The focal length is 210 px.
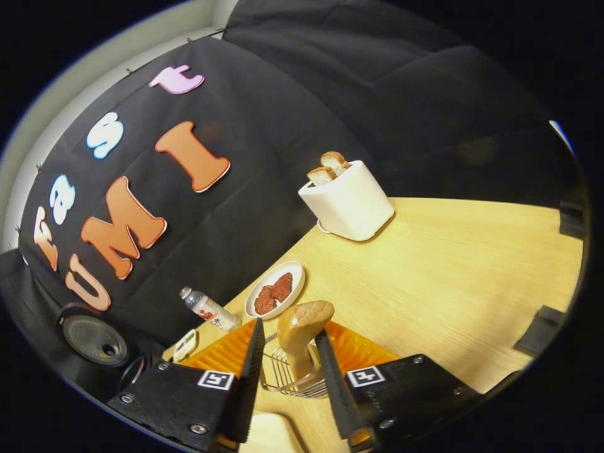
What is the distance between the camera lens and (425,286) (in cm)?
24.4

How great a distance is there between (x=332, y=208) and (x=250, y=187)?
350mm

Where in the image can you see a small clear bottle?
(208, 309)

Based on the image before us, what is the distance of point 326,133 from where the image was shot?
2.341 ft

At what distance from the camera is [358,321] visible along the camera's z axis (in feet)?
0.901

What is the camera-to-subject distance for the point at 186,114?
0.537 m

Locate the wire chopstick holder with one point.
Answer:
(292, 377)

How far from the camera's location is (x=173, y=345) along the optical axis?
645 mm

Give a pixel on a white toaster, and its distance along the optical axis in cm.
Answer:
(348, 201), 39.6 cm

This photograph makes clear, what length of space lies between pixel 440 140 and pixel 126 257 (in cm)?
119.6

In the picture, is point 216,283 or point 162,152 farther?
point 216,283

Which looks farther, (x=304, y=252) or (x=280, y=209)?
(x=280, y=209)

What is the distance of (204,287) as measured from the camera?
2.149ft

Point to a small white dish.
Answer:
(185, 345)

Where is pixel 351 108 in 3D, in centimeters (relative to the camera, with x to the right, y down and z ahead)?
(19.6, -50.1, 62.6)

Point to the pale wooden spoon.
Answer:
[298, 334]

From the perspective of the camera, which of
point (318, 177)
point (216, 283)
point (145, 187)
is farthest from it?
point (216, 283)

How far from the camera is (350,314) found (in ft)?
0.978

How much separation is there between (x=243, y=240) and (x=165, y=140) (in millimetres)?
503

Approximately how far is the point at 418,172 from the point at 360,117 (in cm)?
31.9

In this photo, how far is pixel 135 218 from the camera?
0.528 metres

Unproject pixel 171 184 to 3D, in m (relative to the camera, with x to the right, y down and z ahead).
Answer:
(-0.433, -0.163, 0.564)

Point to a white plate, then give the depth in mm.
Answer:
[275, 289], 498 mm
